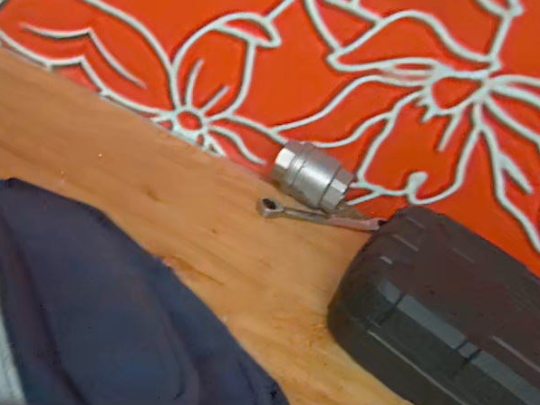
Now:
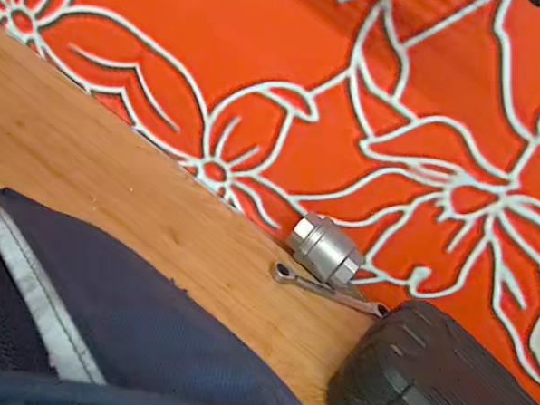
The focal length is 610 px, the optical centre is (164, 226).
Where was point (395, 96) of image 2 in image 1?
[354, 1]
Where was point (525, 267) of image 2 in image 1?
[523, 150]
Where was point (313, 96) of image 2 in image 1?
[271, 20]
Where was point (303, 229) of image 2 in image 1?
[284, 159]
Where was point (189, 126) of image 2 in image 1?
[154, 80]
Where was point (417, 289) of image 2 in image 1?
[416, 196]
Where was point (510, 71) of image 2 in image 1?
out of view
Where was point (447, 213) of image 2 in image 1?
[431, 111]
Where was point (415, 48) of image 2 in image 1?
out of view
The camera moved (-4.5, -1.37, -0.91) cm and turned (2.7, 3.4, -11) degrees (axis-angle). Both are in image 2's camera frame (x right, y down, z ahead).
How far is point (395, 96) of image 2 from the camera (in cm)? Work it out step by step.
In image 1: (354, 1)
Lens distortion: small, but non-square pixels can throw off triangulation
Estimated depth ≈ 51.4 cm
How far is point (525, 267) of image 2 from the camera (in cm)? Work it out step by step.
In image 1: (523, 150)
Lens distortion: small
With the camera's turn undone = (523, 150) rotated by (-2.7, -3.4, 11) degrees = (480, 245)
Shift in x = 480 − 525 = -45 px
Pixels from centre = 480 − 164 = 316 px
Depth = (focal length × move right − pixels from centre × move ahead) / shift = (610 × (-4.5) − 316 × (-0.91)) / (-45) = (-2745 − (-287.56)) / (-45) = -2457.44 / (-45) = 54.6 cm
